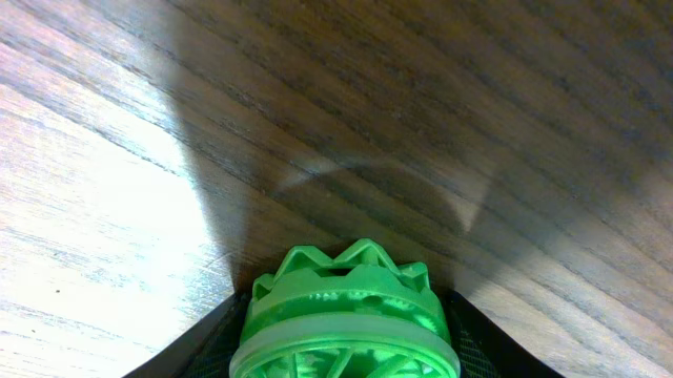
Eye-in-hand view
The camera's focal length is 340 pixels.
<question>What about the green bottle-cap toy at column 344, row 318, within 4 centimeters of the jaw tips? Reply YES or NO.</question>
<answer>YES</answer>
